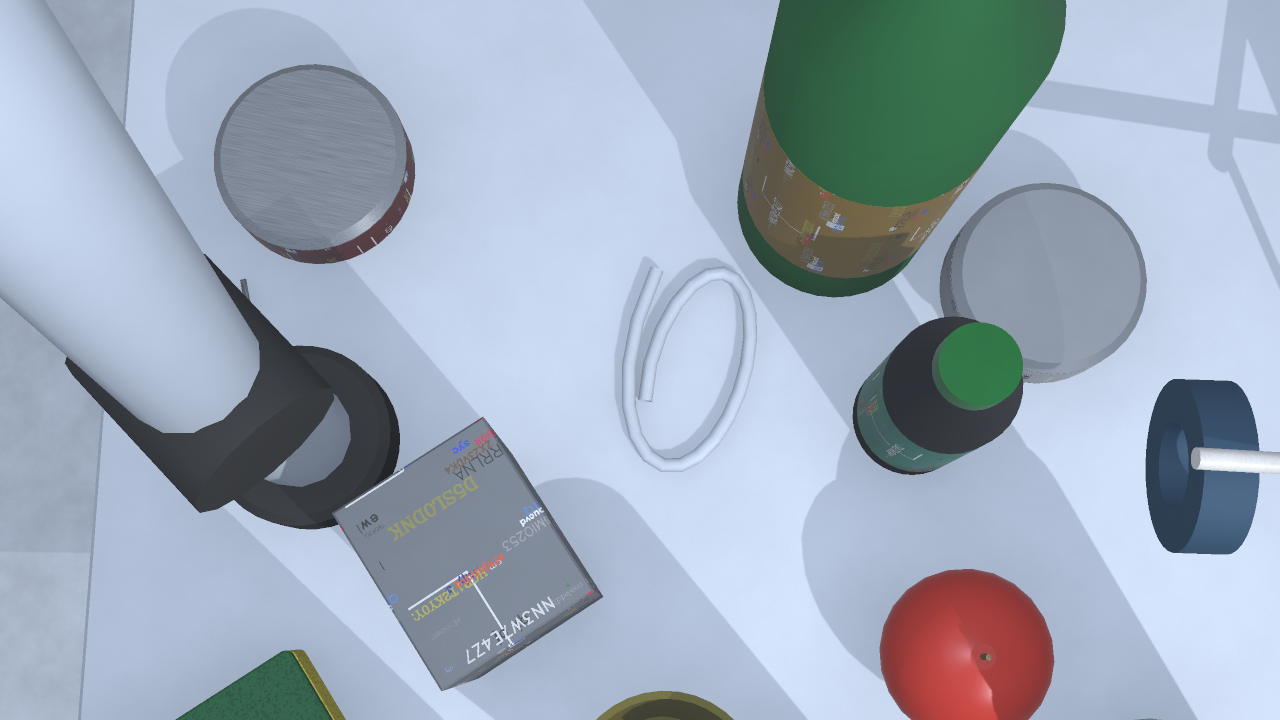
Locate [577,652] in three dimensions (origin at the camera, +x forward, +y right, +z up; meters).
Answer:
(0.675, -0.027, -0.128)

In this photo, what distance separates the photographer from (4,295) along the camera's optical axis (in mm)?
348

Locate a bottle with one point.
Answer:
(939, 395)

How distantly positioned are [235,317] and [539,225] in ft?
0.883

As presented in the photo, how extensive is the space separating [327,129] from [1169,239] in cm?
38.3

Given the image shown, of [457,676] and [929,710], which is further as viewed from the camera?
[929,710]

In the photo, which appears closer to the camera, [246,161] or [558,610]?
[558,610]

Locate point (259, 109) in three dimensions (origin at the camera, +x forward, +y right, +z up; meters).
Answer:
(0.680, -0.167, 0.110)

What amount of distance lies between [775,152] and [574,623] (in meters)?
0.236

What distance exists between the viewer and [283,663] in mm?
644

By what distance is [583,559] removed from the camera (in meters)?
0.682

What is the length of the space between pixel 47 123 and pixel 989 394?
359 millimetres

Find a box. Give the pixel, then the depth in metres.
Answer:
(467,556), 0.552 metres

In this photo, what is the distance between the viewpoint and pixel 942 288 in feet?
2.265

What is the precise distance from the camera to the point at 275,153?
67.7 centimetres

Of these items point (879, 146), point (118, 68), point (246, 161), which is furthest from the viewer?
point (118, 68)

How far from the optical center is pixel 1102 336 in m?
0.663

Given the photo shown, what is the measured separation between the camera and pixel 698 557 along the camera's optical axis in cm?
68.2

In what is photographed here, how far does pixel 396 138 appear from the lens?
67.8 centimetres
